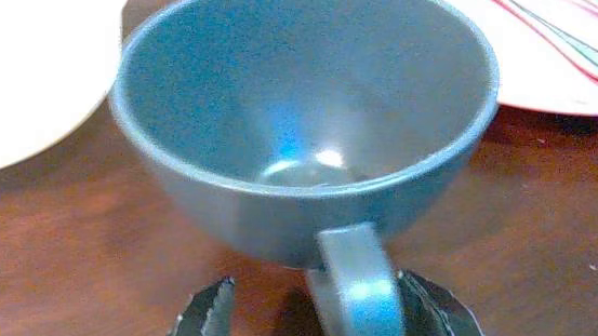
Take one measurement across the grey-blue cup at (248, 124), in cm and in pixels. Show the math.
Actual size: about 9.0 cm
Edges: (118, 72), (434, 198)
Size in pixels = sqrt((434 - 118)^2 + (198 - 72)^2) = 340 px
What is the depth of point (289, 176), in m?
0.170
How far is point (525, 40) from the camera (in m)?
0.228
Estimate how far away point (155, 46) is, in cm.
13.2
